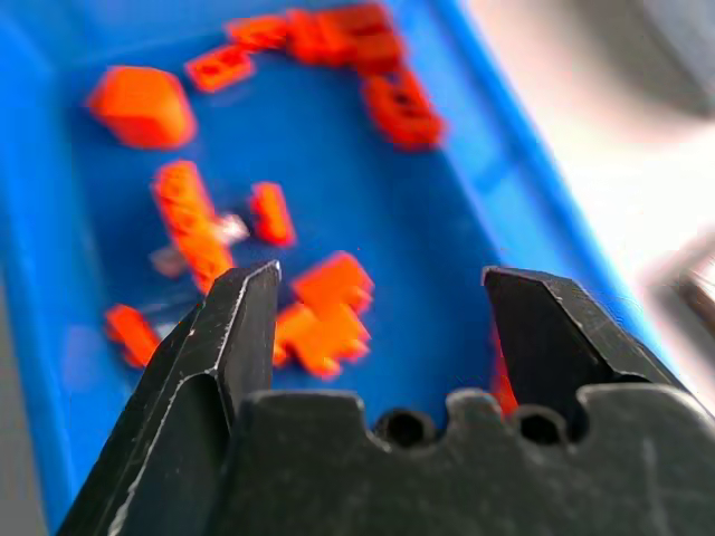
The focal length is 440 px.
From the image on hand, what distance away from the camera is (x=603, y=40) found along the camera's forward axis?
27.8 centimetres

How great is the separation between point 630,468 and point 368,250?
170mm

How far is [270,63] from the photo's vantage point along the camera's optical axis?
0.249m

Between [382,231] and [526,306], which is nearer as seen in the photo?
[526,306]

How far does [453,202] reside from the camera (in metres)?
0.224

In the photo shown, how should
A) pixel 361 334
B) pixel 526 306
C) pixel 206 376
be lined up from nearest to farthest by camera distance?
pixel 206 376 → pixel 526 306 → pixel 361 334

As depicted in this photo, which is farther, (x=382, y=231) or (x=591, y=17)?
(x=591, y=17)

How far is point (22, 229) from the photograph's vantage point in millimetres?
163

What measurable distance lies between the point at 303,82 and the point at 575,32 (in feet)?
0.586

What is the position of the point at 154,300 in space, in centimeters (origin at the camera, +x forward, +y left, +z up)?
(19.8, 8.9, -1.5)

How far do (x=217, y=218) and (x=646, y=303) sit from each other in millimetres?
214

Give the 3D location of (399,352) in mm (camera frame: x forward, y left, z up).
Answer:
(197, -21, -38)

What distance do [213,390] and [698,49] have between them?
1.110 feet

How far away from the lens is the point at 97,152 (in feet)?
0.730

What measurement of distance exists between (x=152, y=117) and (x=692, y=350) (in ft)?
0.922

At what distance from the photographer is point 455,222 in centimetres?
22.0

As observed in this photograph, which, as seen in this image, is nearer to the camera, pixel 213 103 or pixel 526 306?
pixel 526 306

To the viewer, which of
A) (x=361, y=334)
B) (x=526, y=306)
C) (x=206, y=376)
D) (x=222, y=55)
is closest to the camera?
(x=206, y=376)

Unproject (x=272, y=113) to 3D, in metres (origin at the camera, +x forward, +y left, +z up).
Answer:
(0.241, 0.044, 0.084)

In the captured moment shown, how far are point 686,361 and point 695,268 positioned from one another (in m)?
0.050

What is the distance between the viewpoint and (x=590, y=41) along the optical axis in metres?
0.277

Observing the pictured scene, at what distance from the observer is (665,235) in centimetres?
22.9

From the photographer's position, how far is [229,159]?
229 millimetres
